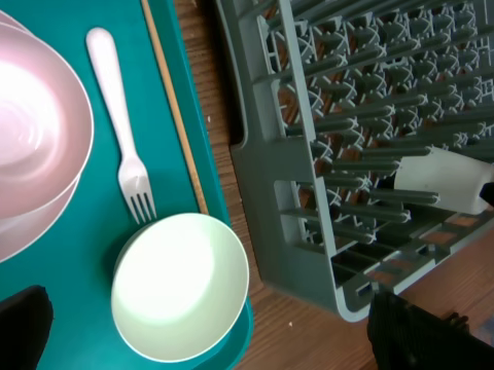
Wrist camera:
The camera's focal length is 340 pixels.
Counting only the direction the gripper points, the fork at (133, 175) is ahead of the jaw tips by 18.4 cm.
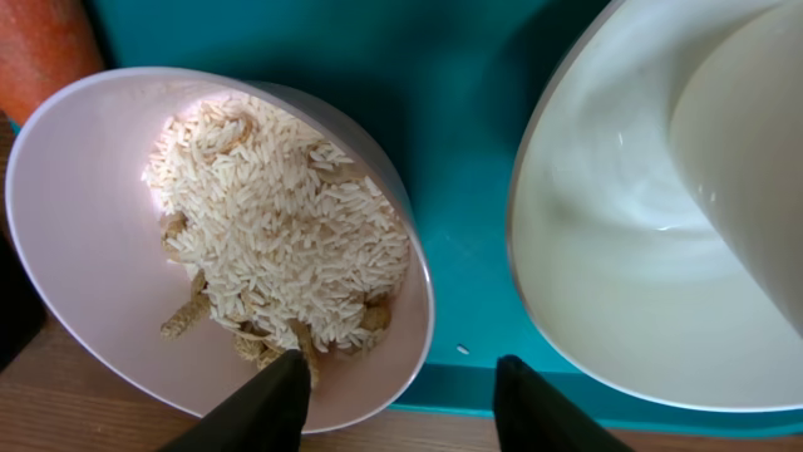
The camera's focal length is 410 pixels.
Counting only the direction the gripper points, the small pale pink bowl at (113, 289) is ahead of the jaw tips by 4.3 cm.
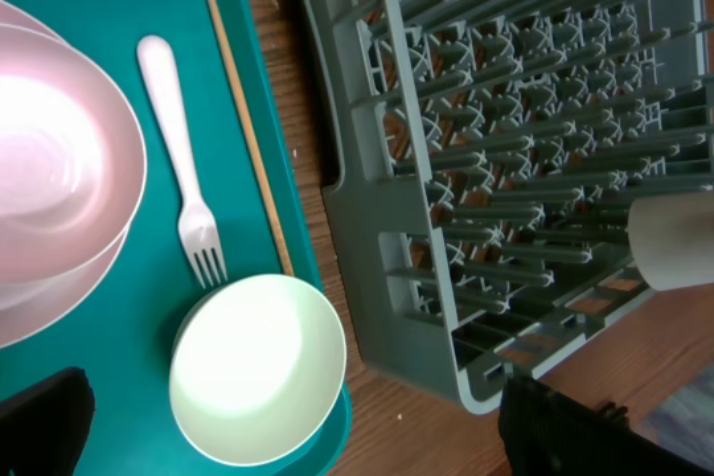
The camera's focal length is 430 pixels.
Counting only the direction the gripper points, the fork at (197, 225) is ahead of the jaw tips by 18.4 cm.
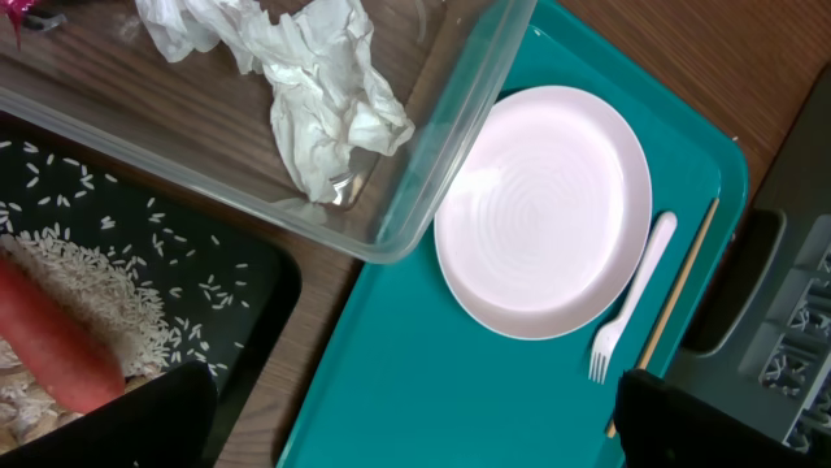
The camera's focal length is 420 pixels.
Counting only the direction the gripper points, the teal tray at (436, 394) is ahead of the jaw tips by 16.9 cm.
